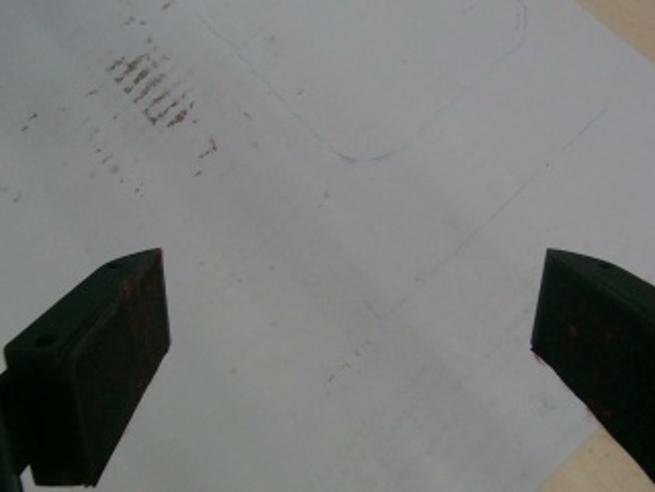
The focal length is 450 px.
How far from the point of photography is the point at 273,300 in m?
0.295

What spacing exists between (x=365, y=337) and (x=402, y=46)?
22.0 cm

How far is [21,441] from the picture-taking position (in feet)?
0.208

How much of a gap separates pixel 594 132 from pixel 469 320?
0.167 metres

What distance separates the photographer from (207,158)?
31.9 centimetres

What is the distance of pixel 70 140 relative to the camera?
1.060 feet

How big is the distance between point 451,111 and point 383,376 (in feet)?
0.635

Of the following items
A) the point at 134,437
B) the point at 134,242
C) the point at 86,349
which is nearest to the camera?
the point at 86,349

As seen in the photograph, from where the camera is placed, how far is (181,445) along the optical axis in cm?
27.3

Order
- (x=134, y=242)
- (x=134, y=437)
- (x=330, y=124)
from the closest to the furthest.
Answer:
(x=134, y=437) < (x=134, y=242) < (x=330, y=124)

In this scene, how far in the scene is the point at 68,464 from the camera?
65 millimetres

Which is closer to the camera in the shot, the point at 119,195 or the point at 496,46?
the point at 119,195

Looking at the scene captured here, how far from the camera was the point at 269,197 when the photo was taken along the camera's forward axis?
312mm

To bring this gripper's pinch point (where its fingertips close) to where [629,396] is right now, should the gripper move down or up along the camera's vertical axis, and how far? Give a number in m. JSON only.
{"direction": "down", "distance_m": 0.019}

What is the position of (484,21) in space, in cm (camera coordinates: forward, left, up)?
(34.7, -12.0, 17.3)

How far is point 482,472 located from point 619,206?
0.655ft

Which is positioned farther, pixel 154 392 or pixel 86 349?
pixel 154 392

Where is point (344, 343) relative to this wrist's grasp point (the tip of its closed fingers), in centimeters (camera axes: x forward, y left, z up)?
(17.5, -0.7, -5.6)

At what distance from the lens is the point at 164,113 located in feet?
1.076

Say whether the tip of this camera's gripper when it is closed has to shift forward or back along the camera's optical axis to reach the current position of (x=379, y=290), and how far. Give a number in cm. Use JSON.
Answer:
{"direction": "forward", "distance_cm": 18.4}

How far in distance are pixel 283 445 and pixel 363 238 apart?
0.142 metres

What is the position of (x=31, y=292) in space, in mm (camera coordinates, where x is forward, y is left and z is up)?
(296, 204, -32)

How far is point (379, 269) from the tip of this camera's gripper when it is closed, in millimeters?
190

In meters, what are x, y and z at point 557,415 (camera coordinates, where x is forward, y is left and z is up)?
(0.278, -0.141, -0.104)

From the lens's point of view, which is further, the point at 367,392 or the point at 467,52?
the point at 467,52

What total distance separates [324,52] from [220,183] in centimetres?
13.0

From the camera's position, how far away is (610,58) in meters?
0.340
